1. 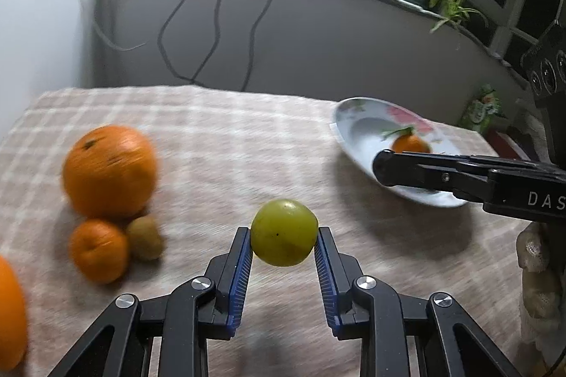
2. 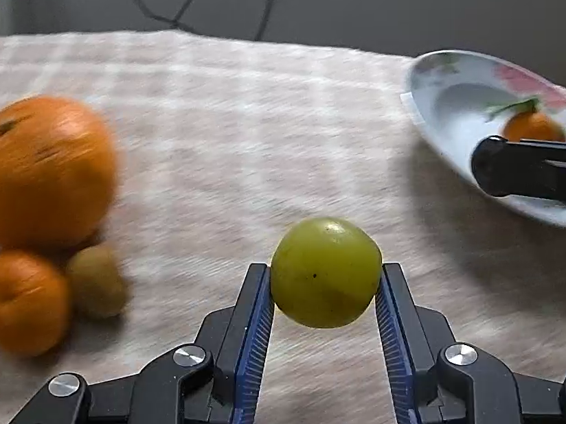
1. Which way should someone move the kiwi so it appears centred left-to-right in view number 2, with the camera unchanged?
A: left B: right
B
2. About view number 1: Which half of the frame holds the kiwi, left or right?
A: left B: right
A
